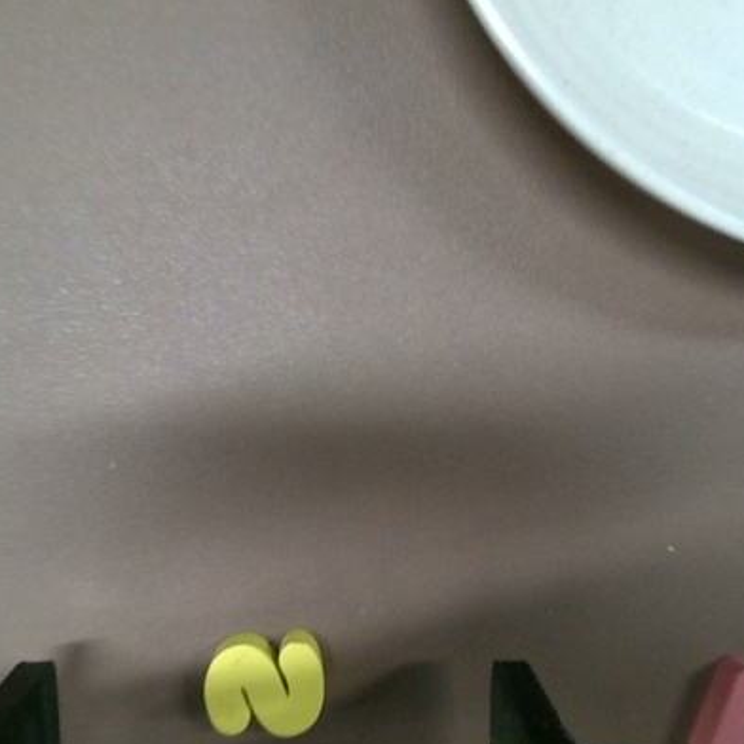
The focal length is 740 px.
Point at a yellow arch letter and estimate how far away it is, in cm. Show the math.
Location: (247, 684)
Edge pixels: (205, 684), (323, 684)
Span in the image = 323 - 205 = 118 px
Actual span ~ 2.4 cm
Distance from the camera = focal length * actual span / span in the image = 740 * 2.4 / 118 = 15.1 cm
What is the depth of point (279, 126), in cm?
15.2
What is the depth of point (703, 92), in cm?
15.0
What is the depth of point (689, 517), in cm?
15.9
